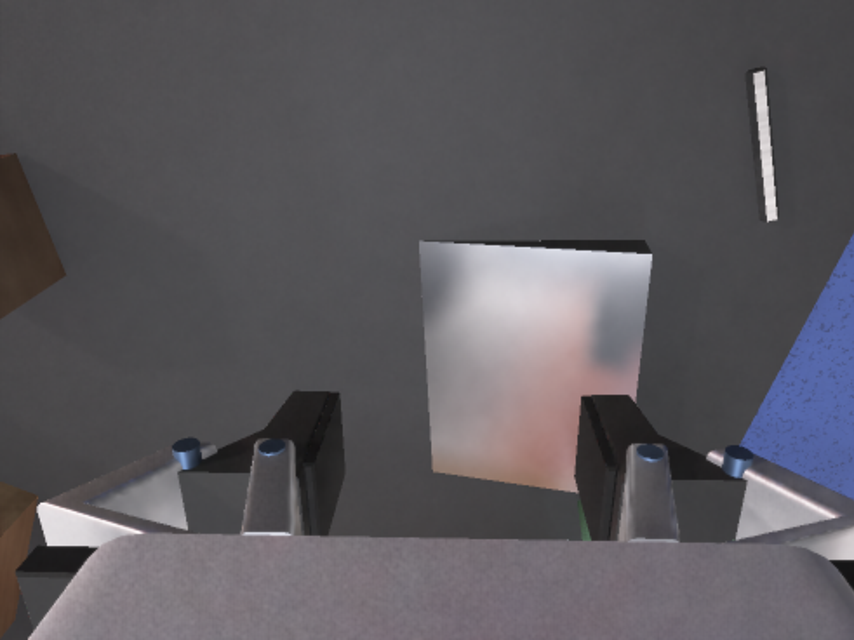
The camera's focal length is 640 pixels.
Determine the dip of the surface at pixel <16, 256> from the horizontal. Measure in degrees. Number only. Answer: 90
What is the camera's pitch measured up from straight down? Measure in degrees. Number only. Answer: 29
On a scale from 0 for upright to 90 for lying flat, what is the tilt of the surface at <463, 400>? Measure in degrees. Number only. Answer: 80
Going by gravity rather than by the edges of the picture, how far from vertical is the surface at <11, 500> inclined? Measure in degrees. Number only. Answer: 0
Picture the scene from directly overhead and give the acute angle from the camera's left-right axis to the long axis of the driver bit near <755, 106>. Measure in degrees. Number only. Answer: 72
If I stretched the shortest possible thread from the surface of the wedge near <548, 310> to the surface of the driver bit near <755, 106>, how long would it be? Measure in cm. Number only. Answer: 2.4
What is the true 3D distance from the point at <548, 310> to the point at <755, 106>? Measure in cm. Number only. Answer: 6.1
